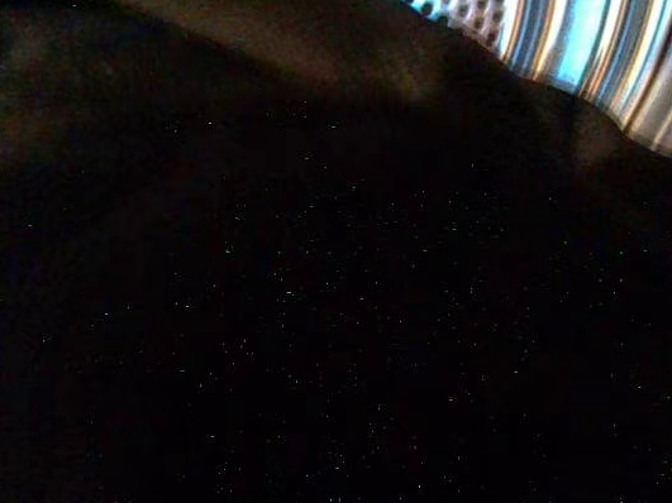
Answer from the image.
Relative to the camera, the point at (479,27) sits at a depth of 38 centimetres.
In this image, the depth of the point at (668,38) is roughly 35 centimetres.
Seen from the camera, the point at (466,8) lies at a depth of 38 centimetres.
